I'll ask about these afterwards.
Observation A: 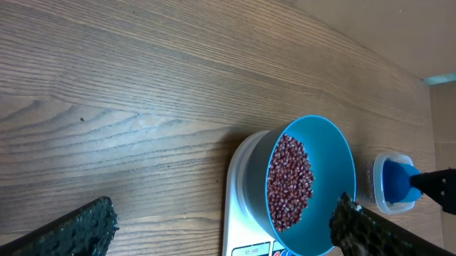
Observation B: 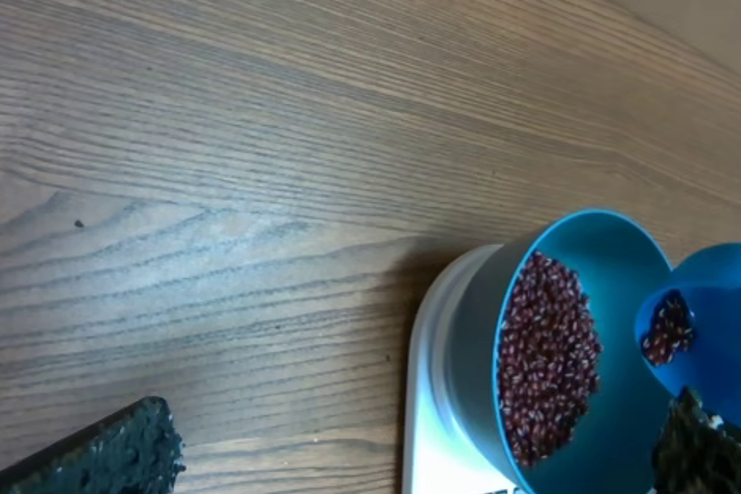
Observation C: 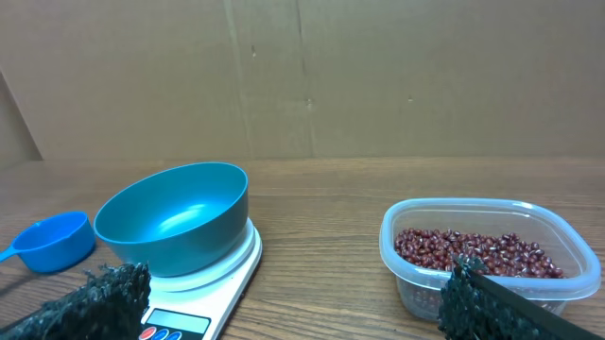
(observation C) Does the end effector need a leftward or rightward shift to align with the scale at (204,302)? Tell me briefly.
Looks like left.
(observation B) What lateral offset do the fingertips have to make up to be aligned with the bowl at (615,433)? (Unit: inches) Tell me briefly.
Around 4.8in right.
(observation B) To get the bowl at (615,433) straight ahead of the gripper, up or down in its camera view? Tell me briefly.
Down, in the image.
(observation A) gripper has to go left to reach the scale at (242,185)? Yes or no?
no
